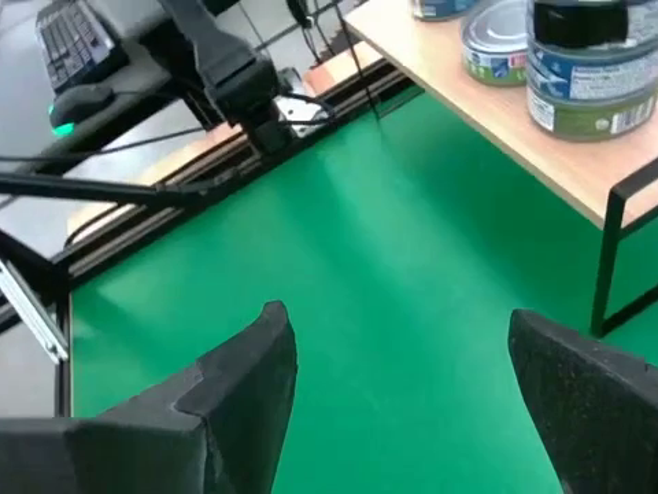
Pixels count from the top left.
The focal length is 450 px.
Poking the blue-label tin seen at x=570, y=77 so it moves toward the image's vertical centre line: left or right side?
Right.
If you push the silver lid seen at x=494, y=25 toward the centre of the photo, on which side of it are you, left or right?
Right.
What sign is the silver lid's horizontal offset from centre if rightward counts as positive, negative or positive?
Positive.
